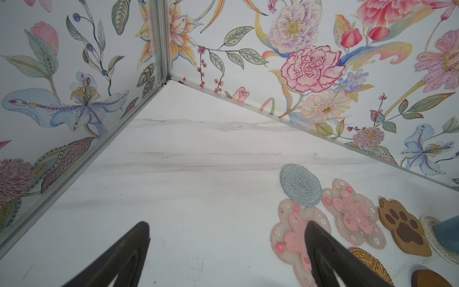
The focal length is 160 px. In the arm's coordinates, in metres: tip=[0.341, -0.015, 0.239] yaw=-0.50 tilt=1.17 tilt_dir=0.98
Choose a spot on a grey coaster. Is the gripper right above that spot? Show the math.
Grey coaster: pixel (300, 183)
Going straight down, the gripper lands at: (196, 266)
Error right in the picture ≈ 0.239 m
Error up in the picture ≈ 0.158 m
Picture right, in the arm's axes = (cos(yaw), sin(yaw)) = (cos(-0.50), sin(-0.50)) = (0.878, -0.479)
Picture up, in the arm's axes = (-sin(yaw), cos(yaw)) = (0.479, 0.878)
Move = error right × picture right + error up × picture up = 0.239 × (0.878, -0.479) + 0.158 × (0.479, 0.878) = (0.286, 0.024) m
Target = tip + move = (0.341, -0.015) + (0.286, 0.024) = (0.627, 0.009) m
Distance to move = √(0.286² + 0.024²) = 0.287 m
Lined up (within 0.02 m)? 0.287 ≥ 0.02, so no
